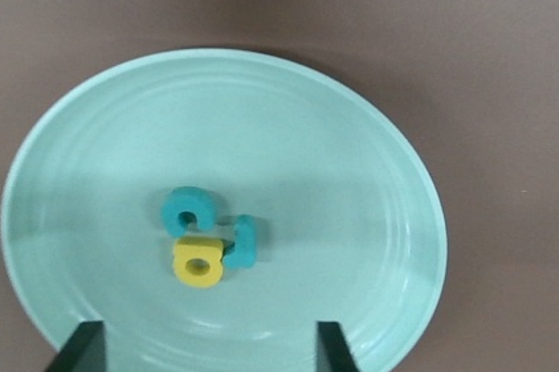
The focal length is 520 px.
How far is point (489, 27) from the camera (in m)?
0.205
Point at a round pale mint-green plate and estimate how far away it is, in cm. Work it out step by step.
Pixel: (293, 151)
Endpoints: (1, 235), (444, 235)
Apparent span = 444 - 1 = 443 px
True span: about 19.1 cm
Distance = focal length * true span / apparent span = 520 * 19.1 / 443 = 22.4 cm
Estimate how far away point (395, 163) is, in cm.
21.0
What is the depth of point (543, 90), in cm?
21.3
